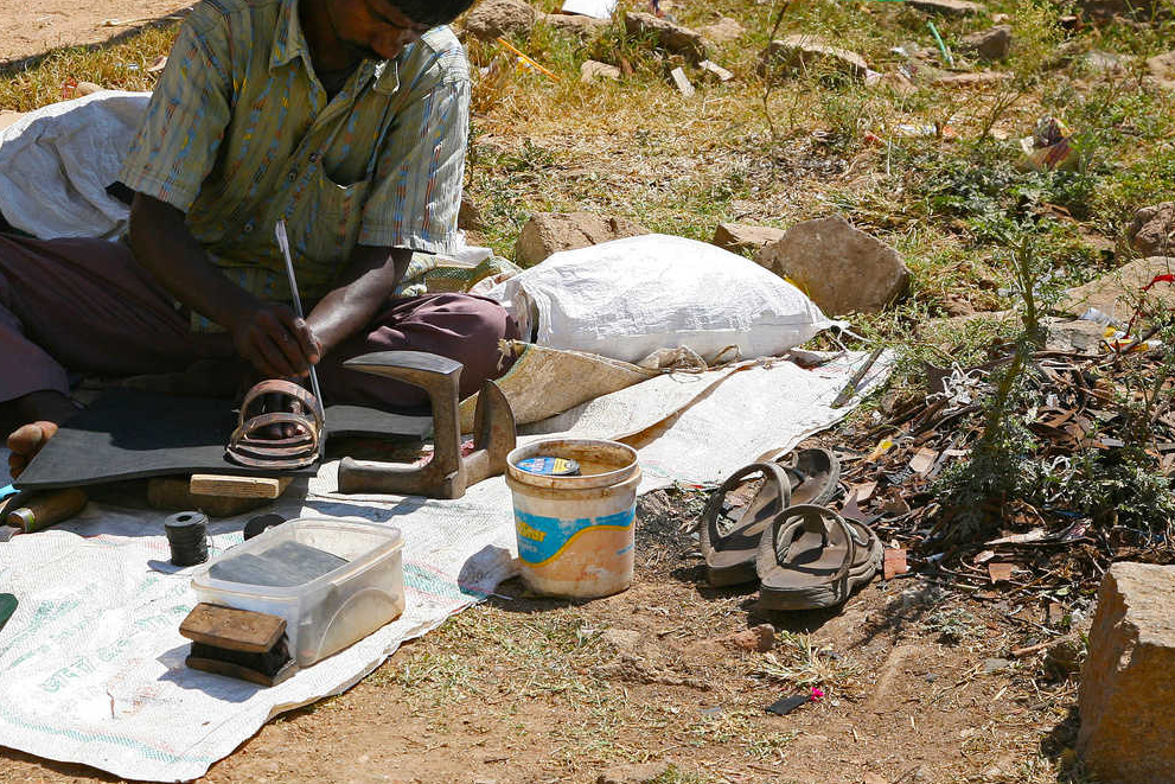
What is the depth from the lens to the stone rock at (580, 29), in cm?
522.3
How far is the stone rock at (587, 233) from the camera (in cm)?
377.5
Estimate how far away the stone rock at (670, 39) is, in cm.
512.9
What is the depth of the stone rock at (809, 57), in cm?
493.0
